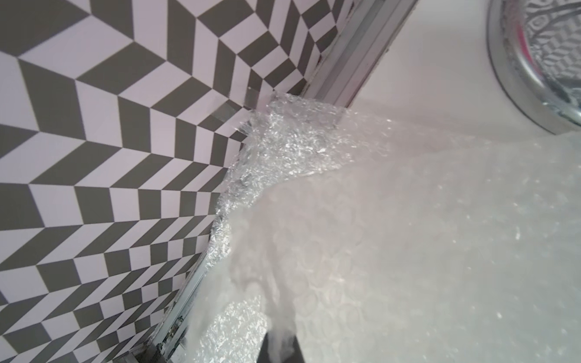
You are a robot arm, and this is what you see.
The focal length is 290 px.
Prompt: Is point [60, 258] in excess of 9.3 in from the lens?
Response: no

Prompt: How far is point [462, 59] from where the picture was taken? (Unit: inches) Round it.
Response: approx. 8 in

Prompt: How far does the camera sit from point [143, 152]? (Unit: inches) Round it.
Response: approx. 7 in

Prompt: Next, the distance between point [135, 25] and point [10, 59]. (Unit: inches) Round it.
Response: approx. 2 in

Prompt: How far from the camera would you say point [135, 25] is? (Unit: inches) Round it.
Response: approx. 5 in

Prompt: distance from camera to point [10, 59]? (Unit: inches) Round it.
Response: approx. 4 in

Prompt: Check: point [362, 115] nearer than 20 in to camera?
Response: yes

Prompt: Camera-to-point [47, 8] range? (Unit: inches) Round it.
Response: approx. 4 in

